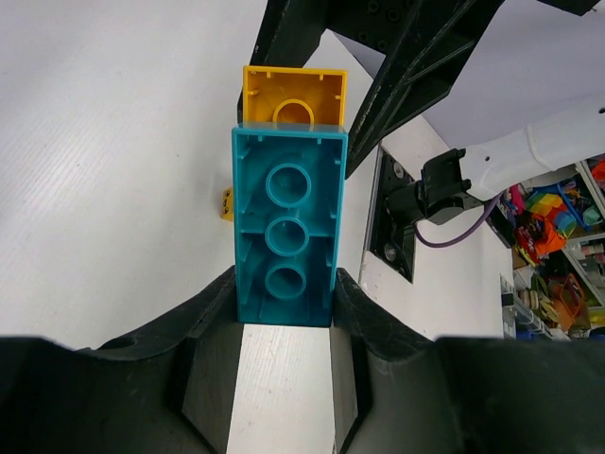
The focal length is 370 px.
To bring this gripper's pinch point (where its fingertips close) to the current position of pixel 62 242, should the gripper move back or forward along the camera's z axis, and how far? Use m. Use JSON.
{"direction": "forward", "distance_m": 0.126}

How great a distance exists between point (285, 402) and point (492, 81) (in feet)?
2.23

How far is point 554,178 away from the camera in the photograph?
2.54m

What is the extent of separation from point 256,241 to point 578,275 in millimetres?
3936

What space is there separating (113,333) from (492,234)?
889mm

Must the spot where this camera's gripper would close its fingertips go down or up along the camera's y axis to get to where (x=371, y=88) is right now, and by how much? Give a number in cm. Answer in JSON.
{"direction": "up", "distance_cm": 6.5}

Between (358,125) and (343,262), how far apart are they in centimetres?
38.0

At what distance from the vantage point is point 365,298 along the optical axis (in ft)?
0.35

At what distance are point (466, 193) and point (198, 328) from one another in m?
0.47

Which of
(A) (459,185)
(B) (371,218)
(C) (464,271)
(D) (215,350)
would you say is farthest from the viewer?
(C) (464,271)

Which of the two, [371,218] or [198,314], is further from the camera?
[371,218]

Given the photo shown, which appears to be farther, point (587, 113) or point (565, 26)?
point (565, 26)

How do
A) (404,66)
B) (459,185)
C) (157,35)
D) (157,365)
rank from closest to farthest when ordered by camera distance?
(157,365), (404,66), (157,35), (459,185)

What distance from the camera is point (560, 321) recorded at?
10.058ft

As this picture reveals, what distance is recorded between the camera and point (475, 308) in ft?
2.45

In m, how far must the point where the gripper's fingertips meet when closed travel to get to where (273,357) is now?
0.26

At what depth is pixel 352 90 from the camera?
2.026 feet

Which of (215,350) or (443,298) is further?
(443,298)

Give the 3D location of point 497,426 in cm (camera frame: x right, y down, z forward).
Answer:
(1.6, 1.6, 2.9)

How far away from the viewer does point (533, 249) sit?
2.61m

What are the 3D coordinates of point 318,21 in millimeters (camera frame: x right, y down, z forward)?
(8, -91, 158)

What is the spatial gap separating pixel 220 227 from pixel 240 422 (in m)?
0.19

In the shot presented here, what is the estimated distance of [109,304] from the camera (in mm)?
287

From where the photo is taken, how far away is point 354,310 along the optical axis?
9.7 centimetres

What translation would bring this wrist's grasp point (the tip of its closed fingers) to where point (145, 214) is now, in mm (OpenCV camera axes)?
(-130, -33, 175)

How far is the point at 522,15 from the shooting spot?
0.59 metres

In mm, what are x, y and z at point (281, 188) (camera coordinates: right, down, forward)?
(-5, -13, 112)
